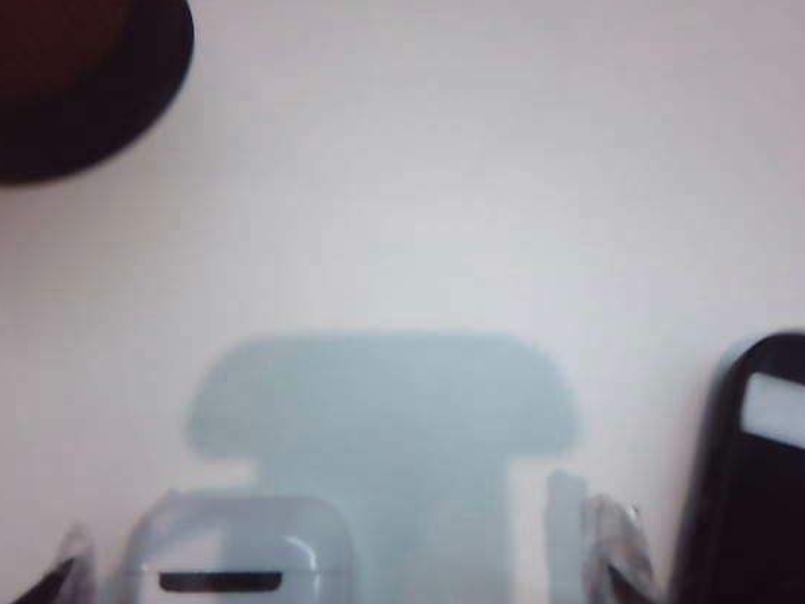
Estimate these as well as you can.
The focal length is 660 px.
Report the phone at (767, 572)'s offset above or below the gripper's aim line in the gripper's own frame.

2.1 cm down

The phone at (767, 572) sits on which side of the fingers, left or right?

right

